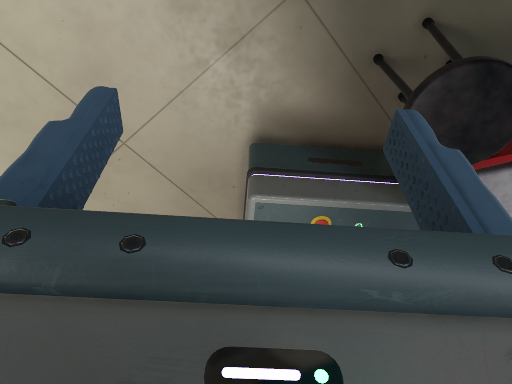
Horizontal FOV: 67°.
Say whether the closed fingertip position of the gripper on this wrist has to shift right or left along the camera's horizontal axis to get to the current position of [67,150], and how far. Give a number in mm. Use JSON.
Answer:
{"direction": "left", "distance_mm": 57}

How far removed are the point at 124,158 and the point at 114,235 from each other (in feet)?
3.606

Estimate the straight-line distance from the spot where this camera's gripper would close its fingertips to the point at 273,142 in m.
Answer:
0.922

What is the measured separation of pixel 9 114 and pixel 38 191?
111.6 centimetres

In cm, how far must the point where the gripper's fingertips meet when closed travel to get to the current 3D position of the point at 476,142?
69.9

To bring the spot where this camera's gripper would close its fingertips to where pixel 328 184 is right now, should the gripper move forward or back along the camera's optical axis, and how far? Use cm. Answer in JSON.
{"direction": "forward", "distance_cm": 75.6}

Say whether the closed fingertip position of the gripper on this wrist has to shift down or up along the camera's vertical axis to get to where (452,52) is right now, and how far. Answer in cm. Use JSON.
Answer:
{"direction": "up", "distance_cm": 23.9}

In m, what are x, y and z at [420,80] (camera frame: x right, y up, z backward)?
(0.407, 0.276, -0.963)

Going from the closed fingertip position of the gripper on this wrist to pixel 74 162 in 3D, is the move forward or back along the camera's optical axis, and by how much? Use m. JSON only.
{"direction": "back", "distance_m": 0.045}

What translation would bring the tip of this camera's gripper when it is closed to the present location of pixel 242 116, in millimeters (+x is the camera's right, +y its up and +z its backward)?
(-36, 169, -865)

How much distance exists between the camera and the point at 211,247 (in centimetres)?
7.2

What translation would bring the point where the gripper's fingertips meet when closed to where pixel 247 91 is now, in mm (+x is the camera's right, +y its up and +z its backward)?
(-22, 224, -821)

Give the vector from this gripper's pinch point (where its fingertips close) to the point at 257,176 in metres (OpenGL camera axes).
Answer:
(0.003, 0.007, -0.757)

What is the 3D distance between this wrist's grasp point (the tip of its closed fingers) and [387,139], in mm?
56

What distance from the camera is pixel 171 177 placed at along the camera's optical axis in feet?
3.779

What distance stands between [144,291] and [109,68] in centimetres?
99.6

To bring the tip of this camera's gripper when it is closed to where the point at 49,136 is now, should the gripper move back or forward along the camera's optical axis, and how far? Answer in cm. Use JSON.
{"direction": "back", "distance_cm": 4.2}

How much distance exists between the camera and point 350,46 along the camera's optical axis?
35.87 inches

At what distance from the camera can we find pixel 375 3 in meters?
0.853

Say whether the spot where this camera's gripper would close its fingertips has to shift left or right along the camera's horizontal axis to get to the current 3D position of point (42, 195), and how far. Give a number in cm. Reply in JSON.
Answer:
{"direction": "left", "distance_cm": 5.5}
